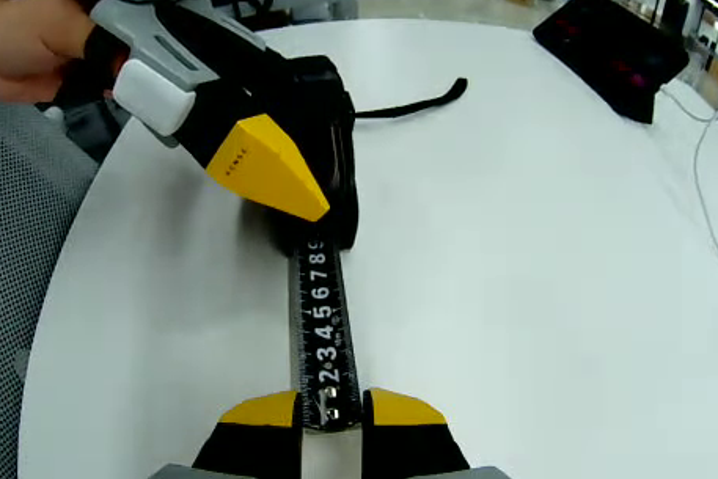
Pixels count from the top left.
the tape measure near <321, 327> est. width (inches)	0.9
